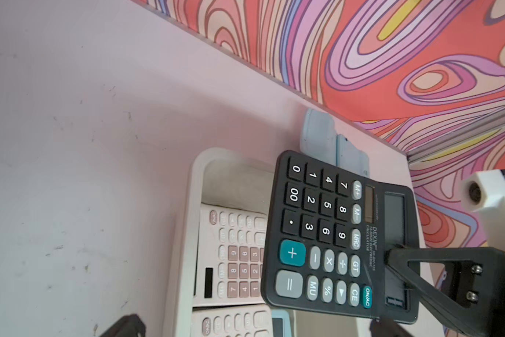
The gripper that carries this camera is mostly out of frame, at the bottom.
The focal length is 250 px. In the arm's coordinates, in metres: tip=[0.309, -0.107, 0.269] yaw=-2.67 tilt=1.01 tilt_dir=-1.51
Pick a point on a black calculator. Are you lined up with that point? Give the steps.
Black calculator: pixel (339, 217)
Going straight down, the gripper lands at: (173, 320)
Error right in the image: about 0.119 m
Error up in the image: about 0.076 m
Image right, in the arm's axes = (cos(yaw), sin(yaw)) = (cos(-2.67), sin(-2.67)) = (-0.891, -0.454)
Image up, in the arm's axes = (-sin(yaw), cos(yaw)) = (0.454, -0.891)
Move = error right * image right + error up * image up = 0.119 * (-0.891, -0.454) + 0.076 * (0.454, -0.891) = (-0.072, -0.122) m
Goal = tip + move = (0.309, -0.107) + (-0.072, -0.122) = (0.237, -0.229) m
Distance to move = sqrt((-0.072)^2 + (-0.122)^2) = 0.142 m
Lined up (within 0.02 m)? 0.142 >= 0.02, so no
